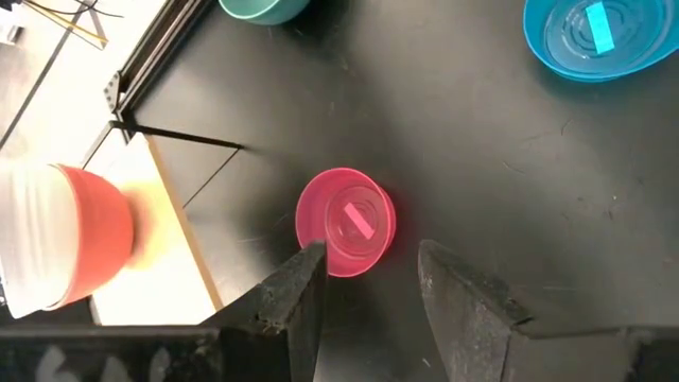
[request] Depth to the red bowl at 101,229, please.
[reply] ~0.333 metres.
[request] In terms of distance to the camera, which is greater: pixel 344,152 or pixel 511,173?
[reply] Pixel 344,152.
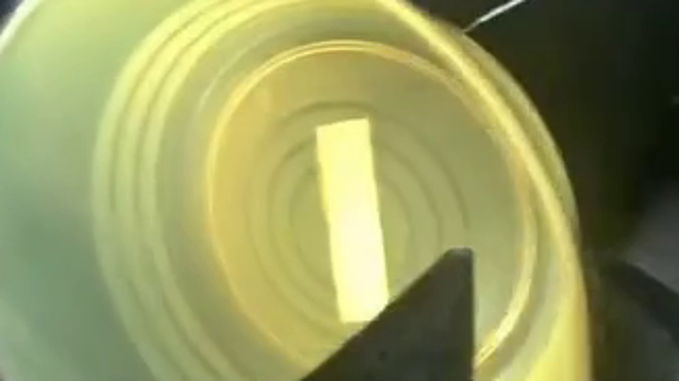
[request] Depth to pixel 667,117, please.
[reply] ~0.112 metres.
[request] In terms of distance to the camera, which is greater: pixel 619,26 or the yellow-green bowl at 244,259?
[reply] The yellow-green bowl at 244,259.
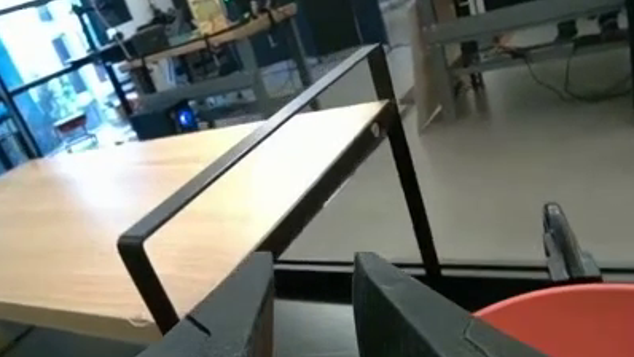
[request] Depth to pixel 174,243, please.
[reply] ~0.202 metres.
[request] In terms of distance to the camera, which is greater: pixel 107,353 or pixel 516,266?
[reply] Pixel 107,353.
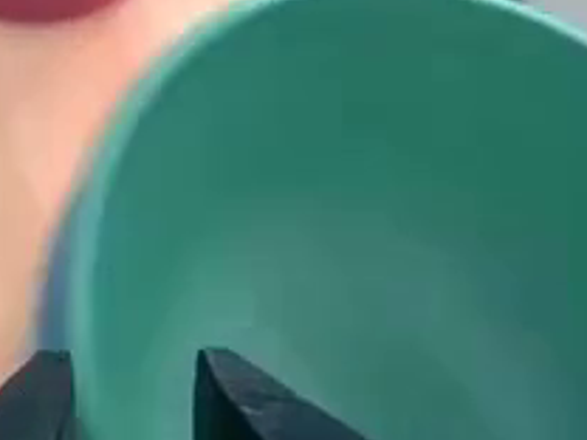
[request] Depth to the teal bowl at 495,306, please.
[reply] ~0.212 metres.
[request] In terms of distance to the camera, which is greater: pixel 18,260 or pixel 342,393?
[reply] Pixel 18,260.
